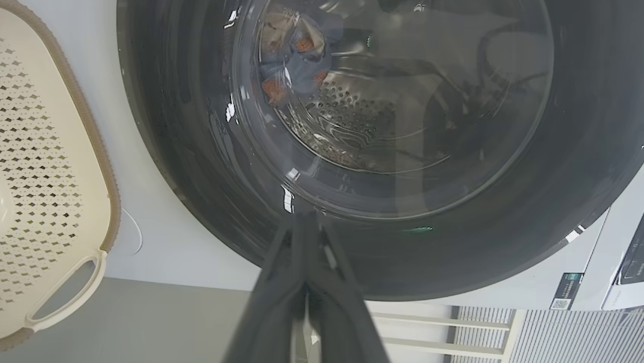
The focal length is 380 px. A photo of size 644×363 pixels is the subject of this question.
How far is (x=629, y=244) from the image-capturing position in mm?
383

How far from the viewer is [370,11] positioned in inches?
13.28

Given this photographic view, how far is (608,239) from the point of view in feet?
1.253

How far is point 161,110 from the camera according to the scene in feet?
1.168

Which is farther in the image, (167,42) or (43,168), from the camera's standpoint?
(43,168)

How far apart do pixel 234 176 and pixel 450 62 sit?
0.791ft

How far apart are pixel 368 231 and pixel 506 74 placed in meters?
0.204

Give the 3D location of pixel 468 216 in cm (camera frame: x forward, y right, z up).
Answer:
(37.8, 14.7, -3.5)

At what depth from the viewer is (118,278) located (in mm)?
569

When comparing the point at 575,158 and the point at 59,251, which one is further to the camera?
the point at 59,251

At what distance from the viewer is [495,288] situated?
18.01 inches

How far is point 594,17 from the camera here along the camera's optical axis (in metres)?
0.275

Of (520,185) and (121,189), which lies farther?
(121,189)

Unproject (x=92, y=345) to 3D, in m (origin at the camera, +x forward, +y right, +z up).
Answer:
(0.565, -0.344, -0.246)

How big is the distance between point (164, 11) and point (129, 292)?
512 mm

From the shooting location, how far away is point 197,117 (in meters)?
0.359

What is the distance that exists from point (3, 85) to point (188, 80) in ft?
0.721

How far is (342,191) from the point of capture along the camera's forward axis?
1.374 feet

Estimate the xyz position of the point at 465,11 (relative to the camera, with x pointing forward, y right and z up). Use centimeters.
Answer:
(31.7, 12.6, 14.9)

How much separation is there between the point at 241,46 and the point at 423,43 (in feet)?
0.572

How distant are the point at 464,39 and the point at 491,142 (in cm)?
10.0
